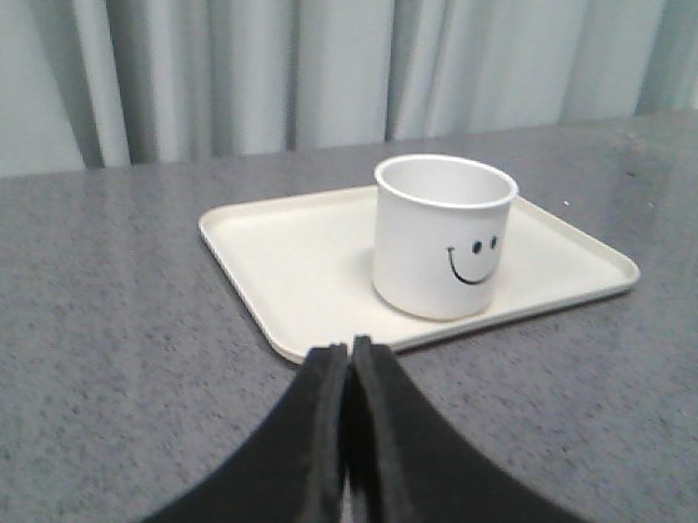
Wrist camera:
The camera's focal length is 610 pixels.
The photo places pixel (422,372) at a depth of 36.6 cm.
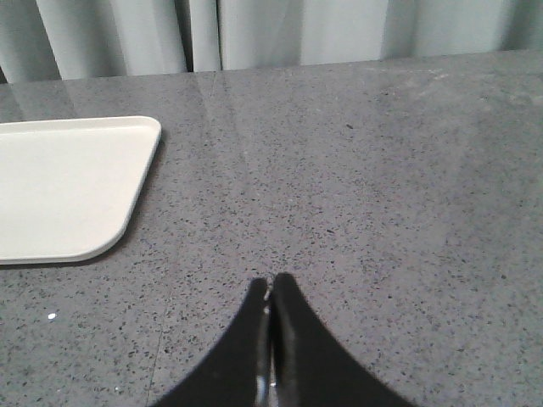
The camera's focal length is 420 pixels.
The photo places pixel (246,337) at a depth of 8.2 cm.
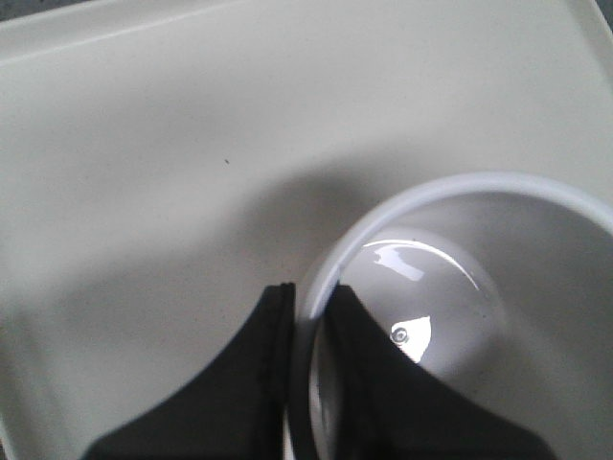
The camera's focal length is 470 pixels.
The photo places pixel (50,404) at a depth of 15.5 cm.
